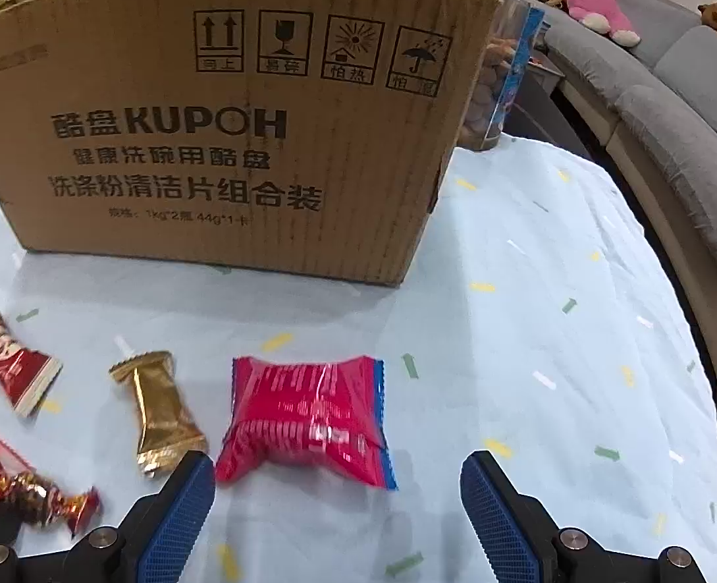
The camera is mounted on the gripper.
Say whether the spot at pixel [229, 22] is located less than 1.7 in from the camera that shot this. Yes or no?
No.
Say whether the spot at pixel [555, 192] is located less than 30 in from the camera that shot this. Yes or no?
Yes.
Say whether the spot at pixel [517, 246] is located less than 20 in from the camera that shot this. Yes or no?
Yes.
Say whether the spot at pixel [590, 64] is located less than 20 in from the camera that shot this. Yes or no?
No.
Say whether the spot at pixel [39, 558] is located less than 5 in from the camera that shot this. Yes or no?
Yes.
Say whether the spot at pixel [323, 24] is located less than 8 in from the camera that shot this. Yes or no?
Yes.
